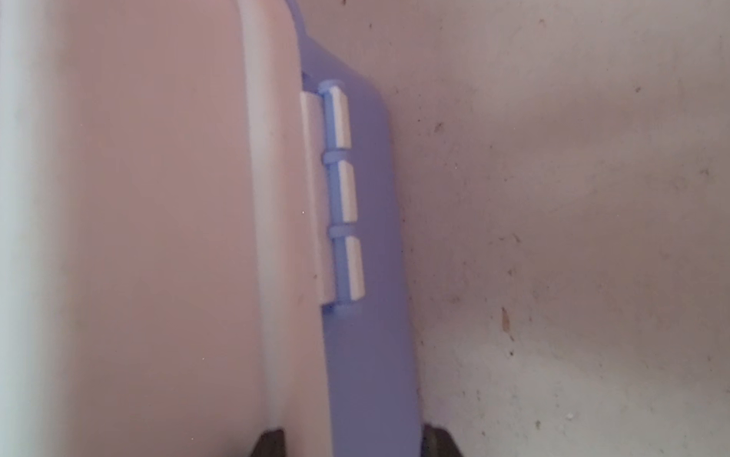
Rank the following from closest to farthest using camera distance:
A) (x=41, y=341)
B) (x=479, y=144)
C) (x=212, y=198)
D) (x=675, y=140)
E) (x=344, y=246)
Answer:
(x=41, y=341)
(x=212, y=198)
(x=344, y=246)
(x=675, y=140)
(x=479, y=144)

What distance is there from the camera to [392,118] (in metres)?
0.182

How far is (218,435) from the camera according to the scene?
0.090 m

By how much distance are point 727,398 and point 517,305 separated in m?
0.054

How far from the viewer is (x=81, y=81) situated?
8.0 centimetres

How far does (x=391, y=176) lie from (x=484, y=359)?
62 mm

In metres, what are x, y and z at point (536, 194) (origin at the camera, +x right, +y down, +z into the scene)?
(0.052, -0.011, 0.160)

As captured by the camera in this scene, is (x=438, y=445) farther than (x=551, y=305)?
No

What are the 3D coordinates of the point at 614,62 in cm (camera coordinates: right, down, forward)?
(7.3, -4.6, 15.0)

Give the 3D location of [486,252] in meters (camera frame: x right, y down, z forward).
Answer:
(0.038, 0.006, 0.168)

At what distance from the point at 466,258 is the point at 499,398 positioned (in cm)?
4.0

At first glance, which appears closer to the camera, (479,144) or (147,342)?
(147,342)

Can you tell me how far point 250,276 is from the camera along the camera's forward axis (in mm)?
99

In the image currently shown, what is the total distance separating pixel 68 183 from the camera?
0.077m

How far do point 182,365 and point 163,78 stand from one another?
47 mm

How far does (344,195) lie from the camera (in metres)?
0.120

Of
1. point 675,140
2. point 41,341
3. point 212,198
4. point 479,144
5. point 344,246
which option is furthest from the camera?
point 479,144

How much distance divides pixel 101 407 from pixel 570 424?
0.128 metres

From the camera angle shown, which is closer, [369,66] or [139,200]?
[139,200]

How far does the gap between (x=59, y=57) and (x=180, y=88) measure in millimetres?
21

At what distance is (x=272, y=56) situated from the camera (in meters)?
0.107

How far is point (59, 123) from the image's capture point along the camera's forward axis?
77 millimetres

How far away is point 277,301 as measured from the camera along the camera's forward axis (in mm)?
100
